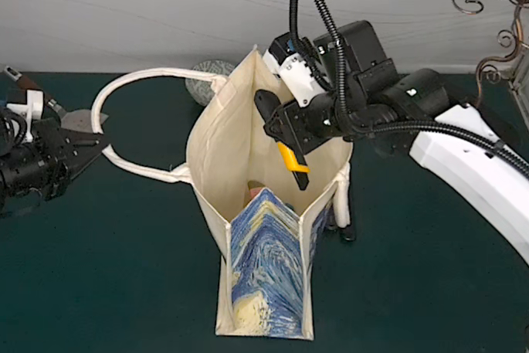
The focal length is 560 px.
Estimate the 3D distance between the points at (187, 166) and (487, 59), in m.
0.64
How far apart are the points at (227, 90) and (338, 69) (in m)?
0.25
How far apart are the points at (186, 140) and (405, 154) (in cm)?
30.9
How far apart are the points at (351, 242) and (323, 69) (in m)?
0.46
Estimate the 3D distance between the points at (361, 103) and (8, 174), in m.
0.41
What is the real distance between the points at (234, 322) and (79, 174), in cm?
33.4
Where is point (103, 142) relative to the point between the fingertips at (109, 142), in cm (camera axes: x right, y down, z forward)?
-0.6, 0.0, -1.0
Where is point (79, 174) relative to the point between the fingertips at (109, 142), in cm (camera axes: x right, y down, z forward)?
-2.9, 4.0, -4.1
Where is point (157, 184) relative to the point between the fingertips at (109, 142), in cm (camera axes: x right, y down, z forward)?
7.1, 5.3, -4.2
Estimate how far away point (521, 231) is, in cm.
49.9
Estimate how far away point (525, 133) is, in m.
1.15
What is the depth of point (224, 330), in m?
0.88
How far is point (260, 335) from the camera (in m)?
0.86
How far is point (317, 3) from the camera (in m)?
0.59
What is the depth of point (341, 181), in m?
0.71
